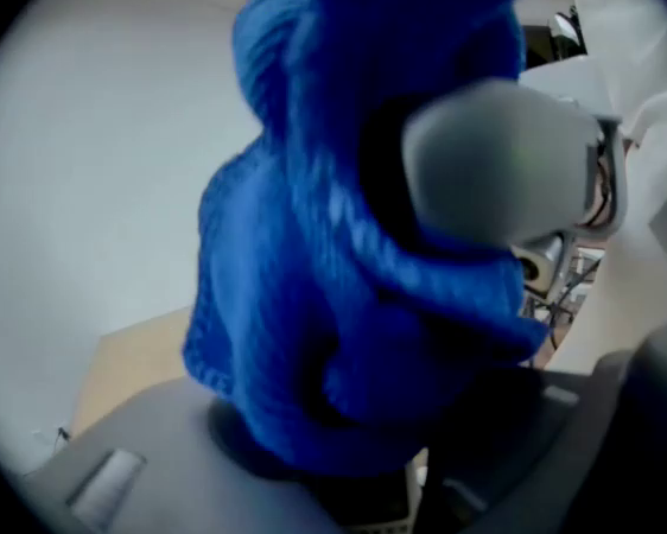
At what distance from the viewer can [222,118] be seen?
2.147 feet

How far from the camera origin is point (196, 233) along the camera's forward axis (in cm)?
71.1

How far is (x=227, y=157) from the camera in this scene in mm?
740

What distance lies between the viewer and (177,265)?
665mm

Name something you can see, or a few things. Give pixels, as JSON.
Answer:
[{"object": "remote", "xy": [376, 525]}, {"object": "cloth", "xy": [342, 267]}]

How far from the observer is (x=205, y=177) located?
69.0 cm

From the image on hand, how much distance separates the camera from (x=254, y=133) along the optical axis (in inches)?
31.87

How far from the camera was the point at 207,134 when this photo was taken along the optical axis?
0.63 m

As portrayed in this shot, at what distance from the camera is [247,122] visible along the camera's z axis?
0.76m

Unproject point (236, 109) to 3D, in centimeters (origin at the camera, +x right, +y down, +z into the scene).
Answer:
(-52.5, -82.3, 69.1)

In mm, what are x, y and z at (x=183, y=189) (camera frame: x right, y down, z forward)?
(-671, -335, 626)
